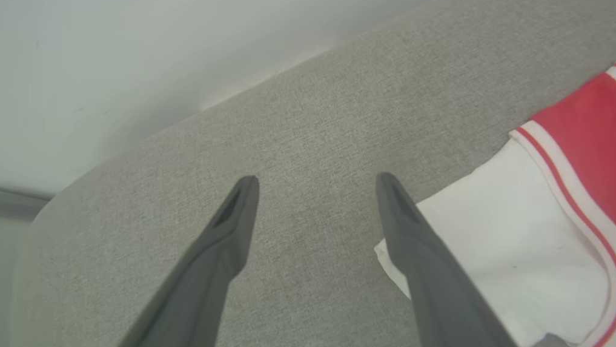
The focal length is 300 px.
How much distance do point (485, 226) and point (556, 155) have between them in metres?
0.069

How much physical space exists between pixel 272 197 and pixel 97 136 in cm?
45.3

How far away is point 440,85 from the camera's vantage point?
232 mm

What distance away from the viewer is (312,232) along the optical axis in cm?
21.9

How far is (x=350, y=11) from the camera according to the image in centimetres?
43.0

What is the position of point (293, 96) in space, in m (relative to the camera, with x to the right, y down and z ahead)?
(-0.014, -0.073, 0.278)

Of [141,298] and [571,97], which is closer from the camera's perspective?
[571,97]

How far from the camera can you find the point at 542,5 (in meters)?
0.232

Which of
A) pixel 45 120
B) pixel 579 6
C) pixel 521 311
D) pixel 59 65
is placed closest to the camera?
pixel 521 311

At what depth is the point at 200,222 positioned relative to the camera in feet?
0.829

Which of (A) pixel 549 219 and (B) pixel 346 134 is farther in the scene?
(B) pixel 346 134

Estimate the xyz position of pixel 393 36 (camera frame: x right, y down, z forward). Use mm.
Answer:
(80, -129, 269)

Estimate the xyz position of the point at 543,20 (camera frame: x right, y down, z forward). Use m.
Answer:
(0.200, -0.130, 0.226)

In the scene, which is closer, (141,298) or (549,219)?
(549,219)

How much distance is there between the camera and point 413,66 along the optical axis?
0.812 feet

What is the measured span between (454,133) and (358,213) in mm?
93

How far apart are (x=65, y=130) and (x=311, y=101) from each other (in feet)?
1.512

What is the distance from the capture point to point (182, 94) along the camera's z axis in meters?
0.495

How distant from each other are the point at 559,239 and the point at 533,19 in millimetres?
188

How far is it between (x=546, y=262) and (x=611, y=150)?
0.284 feet

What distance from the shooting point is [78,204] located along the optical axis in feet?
1.045

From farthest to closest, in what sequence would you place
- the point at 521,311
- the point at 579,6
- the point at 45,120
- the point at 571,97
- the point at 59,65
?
1. the point at 45,120
2. the point at 59,65
3. the point at 579,6
4. the point at 571,97
5. the point at 521,311

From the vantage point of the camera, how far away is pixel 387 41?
0.883ft
